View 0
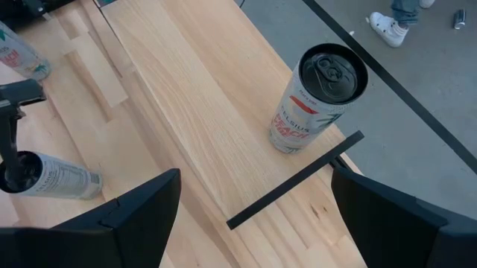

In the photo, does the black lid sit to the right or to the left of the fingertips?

Right.

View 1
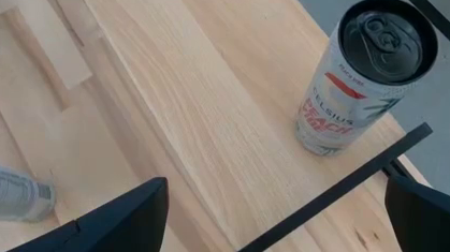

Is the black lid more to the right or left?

Right.

